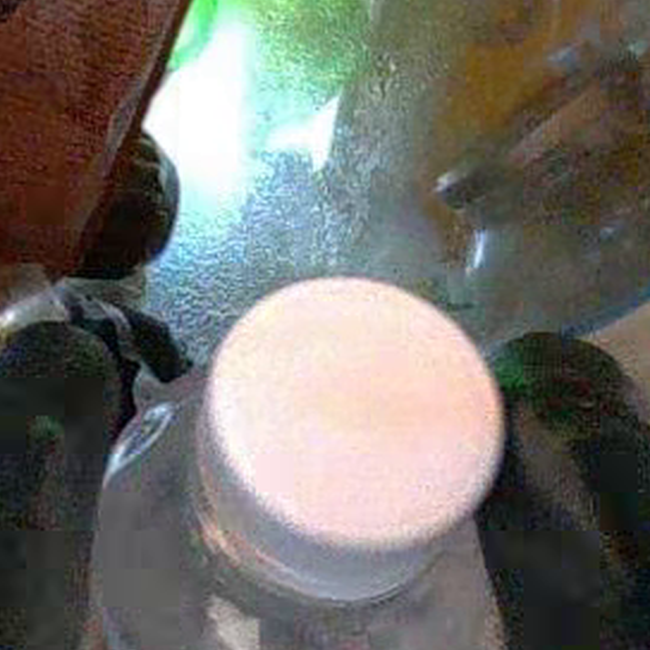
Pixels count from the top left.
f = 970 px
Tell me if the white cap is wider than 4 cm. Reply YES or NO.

NO

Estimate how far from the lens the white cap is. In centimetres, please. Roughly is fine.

9

